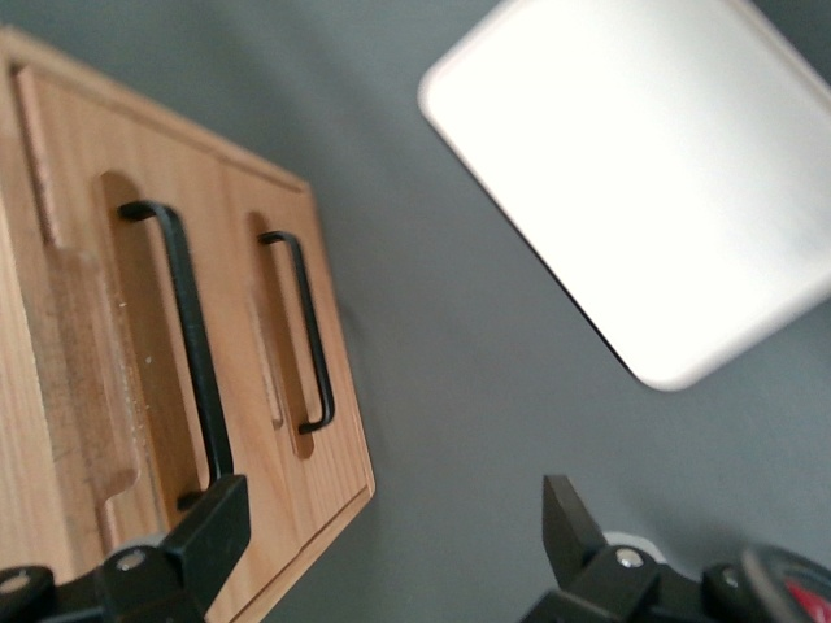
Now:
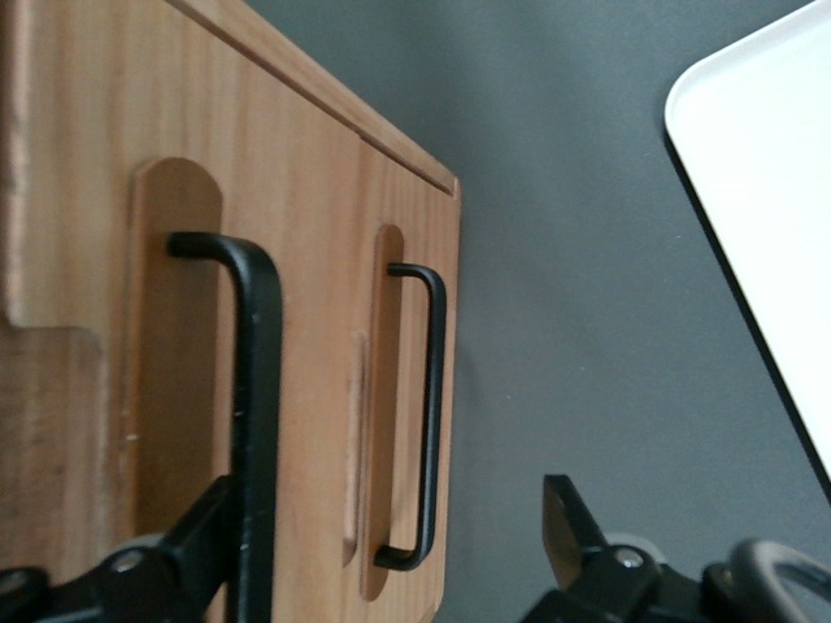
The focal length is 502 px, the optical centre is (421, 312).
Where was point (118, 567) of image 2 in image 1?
on the gripper
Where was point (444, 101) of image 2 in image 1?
[285, 132]
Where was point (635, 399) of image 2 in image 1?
[463, 300]
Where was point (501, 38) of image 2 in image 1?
[313, 80]
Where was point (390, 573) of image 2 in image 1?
[316, 449]
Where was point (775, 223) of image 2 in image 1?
[513, 162]
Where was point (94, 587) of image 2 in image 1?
on the gripper
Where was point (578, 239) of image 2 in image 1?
[399, 204]
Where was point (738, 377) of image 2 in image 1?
[520, 265]
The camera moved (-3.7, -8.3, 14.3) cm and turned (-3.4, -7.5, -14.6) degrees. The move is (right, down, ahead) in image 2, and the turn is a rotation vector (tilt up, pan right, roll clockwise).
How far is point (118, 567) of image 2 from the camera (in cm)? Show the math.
In image 1: it moves with the camera, so can't triangulate
Estimated depth ≈ 9.5 cm
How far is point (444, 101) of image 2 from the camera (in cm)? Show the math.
In image 1: (285, 132)
Lens distortion: small
Corrected for the turn = (285, 132) rotated by (3.4, 7.5, 14.6) degrees = (404, 81)
Shift in x = 404 - 444 = -40 px
Pixels from centre = 404 - 421 = -17 px
Depth = (focal length * move right - pixels from centre * move ahead) / shift = (502 * (-3.7) - (-17) * 14.3) / (-40) = (-1857.4 - (-243.1)) / (-40) = -1614.3 / (-40) = 40.4 cm
